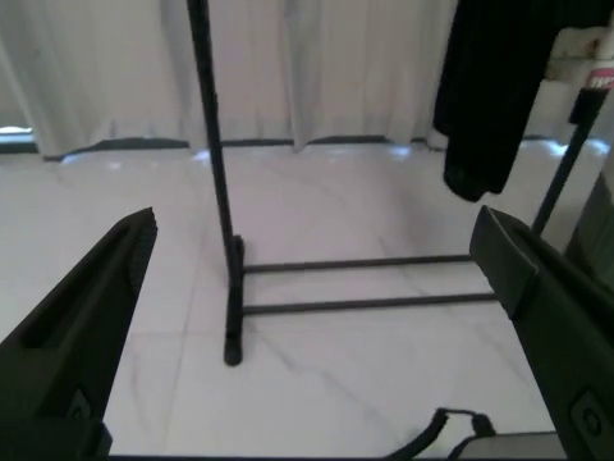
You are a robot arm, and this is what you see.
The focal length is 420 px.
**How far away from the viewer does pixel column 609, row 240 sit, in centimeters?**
86.8 cm

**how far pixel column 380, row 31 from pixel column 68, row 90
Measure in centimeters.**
115.1 cm

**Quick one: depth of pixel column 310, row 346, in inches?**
36.9 in

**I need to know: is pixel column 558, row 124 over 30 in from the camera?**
Yes

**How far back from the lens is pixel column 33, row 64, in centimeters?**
136.0 cm

